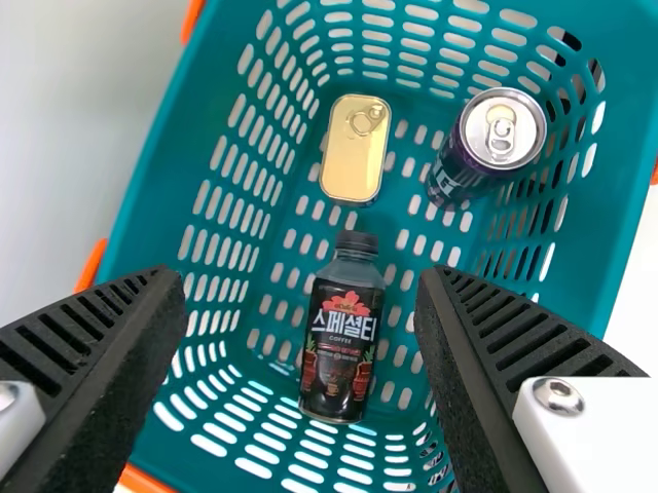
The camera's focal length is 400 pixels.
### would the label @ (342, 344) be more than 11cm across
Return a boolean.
false

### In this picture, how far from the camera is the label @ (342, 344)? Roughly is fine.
33cm

